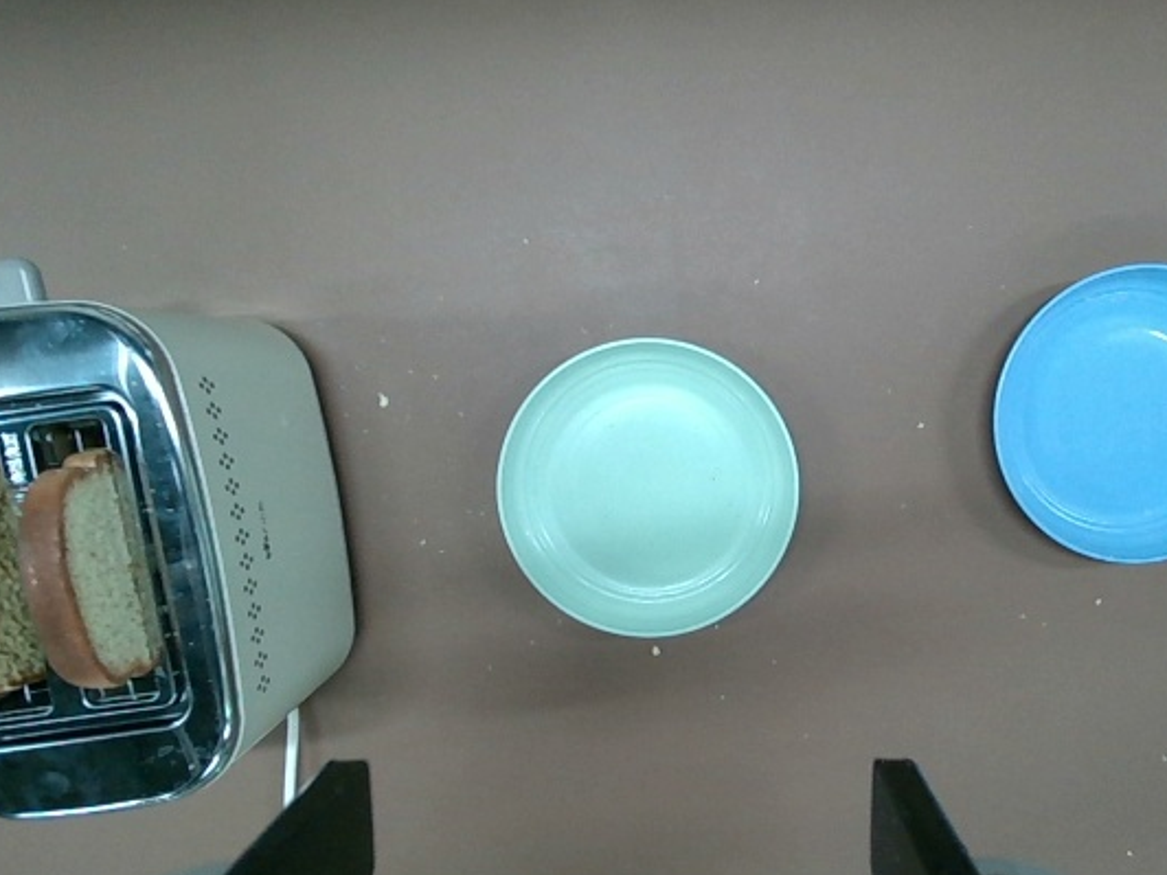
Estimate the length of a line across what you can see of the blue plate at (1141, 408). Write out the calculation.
Actual span ~ 19.8 cm
Edges: (1141, 266), (1141, 562)
Span in the image = 562 - 266 = 296 px
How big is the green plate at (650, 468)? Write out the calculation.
Actual span ~ 20.0 cm
Edges: (648, 338), (648, 637)
Span in the image = 637 - 338 = 299 px
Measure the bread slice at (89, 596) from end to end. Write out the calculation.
Actual span ~ 10.2 cm
Edges: (63, 465), (108, 686)
Span in the image = sqrt((108 - 63)**2 + (686 - 465)**2) = 226 px
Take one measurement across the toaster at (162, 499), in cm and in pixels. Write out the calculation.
Actual span ~ 24.3 cm
Edges: (162, 314), (162, 801)
Span in the image = 801 - 314 = 487 px
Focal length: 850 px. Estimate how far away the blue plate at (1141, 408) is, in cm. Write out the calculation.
Distance from the camera = focal length * actual span / span in the image = 850 * 19.8 / 296 = 56.9 cm
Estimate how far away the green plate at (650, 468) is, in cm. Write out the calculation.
Distance from the camera = focal length * actual span / span in the image = 850 * 20.0 / 299 = 56.9 cm
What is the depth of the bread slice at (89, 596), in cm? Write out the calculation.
Distance from the camera = focal length * actual span / span in the image = 850 * 10.2 / 226 = 38.4 cm
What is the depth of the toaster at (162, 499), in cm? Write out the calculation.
Distance from the camera = focal length * actual span / span in the image = 850 * 24.3 / 487 = 42.4 cm
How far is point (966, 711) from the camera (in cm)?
60.4
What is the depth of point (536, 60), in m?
0.556
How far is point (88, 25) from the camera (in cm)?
55.2
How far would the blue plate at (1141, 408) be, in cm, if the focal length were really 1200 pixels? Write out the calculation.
Distance from the camera = focal length * actual span / span in the image = 1200 * 19.8 / 296 = 80.3 cm
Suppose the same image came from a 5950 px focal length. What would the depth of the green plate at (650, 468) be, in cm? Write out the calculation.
Distance from the camera = focal length * actual span / span in the image = 5950 * 20.0 / 299 = 398.0 cm
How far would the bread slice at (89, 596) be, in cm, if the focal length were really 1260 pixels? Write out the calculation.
Distance from the camera = focal length * actual span / span in the image = 1260 * 10.2 / 226 = 56.9 cm
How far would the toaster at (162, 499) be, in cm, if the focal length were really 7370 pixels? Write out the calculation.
Distance from the camera = focal length * actual span / span in the image = 7370 * 24.3 / 487 = 367.7 cm
